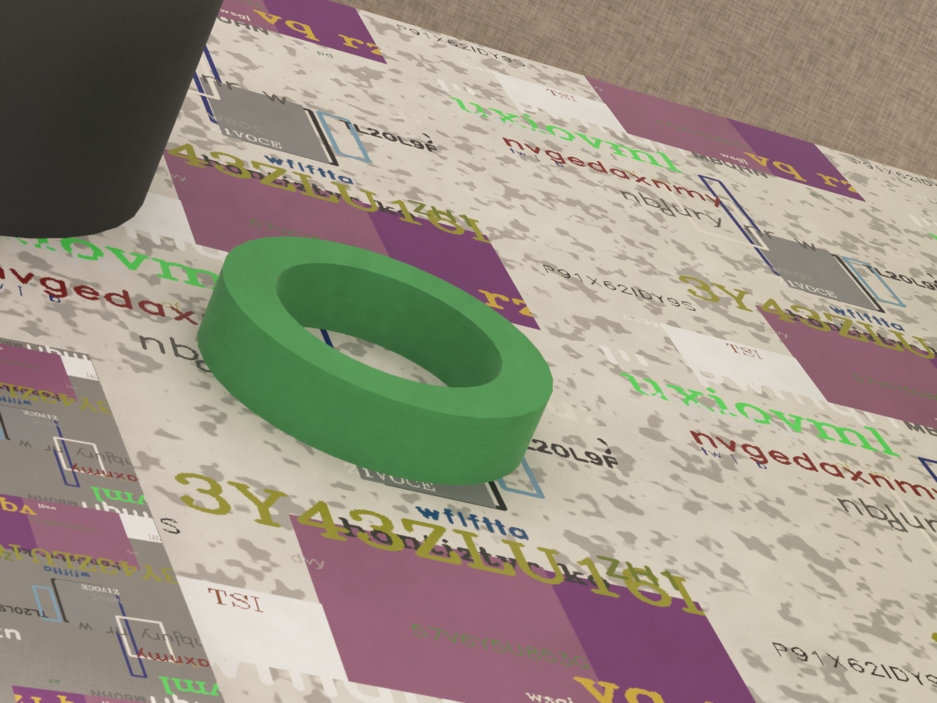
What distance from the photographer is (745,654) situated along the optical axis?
0.733m

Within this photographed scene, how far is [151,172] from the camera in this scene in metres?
0.846

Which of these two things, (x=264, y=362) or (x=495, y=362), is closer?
(x=264, y=362)

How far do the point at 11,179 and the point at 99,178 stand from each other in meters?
0.034

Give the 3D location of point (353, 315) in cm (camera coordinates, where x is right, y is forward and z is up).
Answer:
(-3.8, 82.8, 1.2)

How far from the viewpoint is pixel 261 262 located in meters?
0.793

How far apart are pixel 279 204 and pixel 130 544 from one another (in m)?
0.300

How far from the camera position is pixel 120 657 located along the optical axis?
583mm

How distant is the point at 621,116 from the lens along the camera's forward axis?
118.2 cm

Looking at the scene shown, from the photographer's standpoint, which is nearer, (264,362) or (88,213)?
(264,362)

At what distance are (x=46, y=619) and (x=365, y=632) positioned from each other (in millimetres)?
104

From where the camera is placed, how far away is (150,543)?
2.085 ft

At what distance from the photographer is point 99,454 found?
2.188 ft

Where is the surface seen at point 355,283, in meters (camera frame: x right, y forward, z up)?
(-0.037, 0.822, 0.022)

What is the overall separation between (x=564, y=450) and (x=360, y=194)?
0.182m

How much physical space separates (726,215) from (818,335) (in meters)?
0.114

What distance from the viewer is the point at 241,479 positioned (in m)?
0.711

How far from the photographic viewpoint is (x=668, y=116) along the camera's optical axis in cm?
121.3

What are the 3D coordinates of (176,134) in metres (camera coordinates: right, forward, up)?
(-0.109, 0.936, 0.081)

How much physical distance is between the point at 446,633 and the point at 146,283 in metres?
0.189
